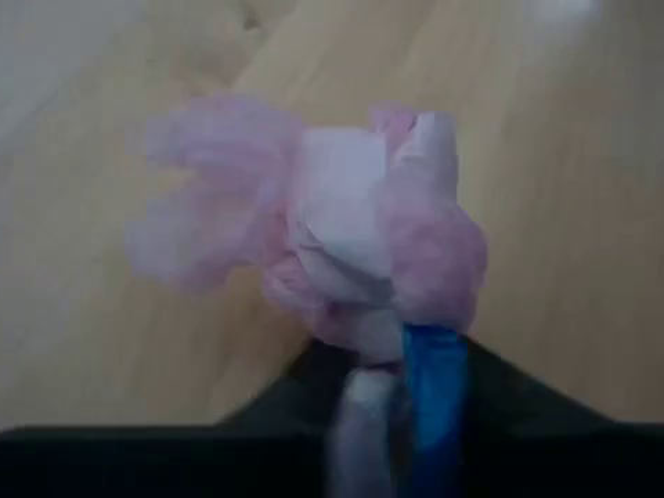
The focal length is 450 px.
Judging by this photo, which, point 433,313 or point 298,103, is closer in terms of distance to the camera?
point 433,313

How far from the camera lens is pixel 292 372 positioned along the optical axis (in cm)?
7.3

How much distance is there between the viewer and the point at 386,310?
8.4cm

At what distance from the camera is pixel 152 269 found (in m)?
0.099

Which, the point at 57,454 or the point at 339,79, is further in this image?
the point at 339,79

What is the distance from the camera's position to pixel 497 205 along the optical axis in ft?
0.390

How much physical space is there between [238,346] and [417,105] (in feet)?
0.274

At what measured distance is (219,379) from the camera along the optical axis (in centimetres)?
9.2

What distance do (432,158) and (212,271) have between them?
5.2cm

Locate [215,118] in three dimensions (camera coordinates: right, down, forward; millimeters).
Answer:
(-28, -31, 107)

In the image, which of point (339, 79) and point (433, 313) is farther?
point (339, 79)

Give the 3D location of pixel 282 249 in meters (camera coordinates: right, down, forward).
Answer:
(-0.010, 0.000, 0.095)

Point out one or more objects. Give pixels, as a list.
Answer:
- blue drawstring tie [433, 394]

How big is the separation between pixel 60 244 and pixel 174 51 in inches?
2.46

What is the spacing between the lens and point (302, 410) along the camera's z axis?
0.198 ft

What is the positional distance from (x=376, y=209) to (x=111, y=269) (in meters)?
0.059

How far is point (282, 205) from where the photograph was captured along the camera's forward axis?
9.7 cm

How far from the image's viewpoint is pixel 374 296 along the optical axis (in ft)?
0.276
